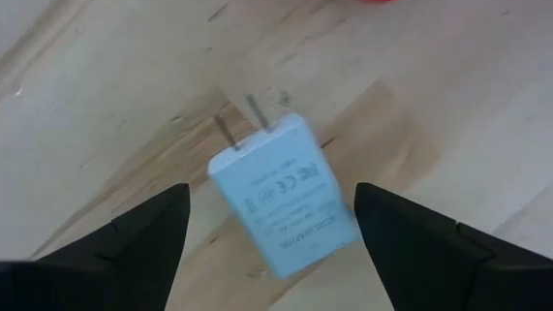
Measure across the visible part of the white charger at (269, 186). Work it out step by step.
Actual size ≈ 3.6 cm
Edge pixels: (233, 211), (323, 151)
Size in pixels = √((323 − 233)² + (211 − 151)²) = 108 px
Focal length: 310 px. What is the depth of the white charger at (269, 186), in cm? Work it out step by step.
Depth = focal length × actual size ÷ size in pixels = 310 × 3.6 ÷ 108 = 10.3 cm
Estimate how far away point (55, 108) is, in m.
0.12
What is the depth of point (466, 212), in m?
0.14
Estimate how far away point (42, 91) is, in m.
0.11
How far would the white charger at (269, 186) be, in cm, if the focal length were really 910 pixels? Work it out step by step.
Depth = focal length × actual size ÷ size in pixels = 910 × 3.6 ÷ 108 = 30.3 cm
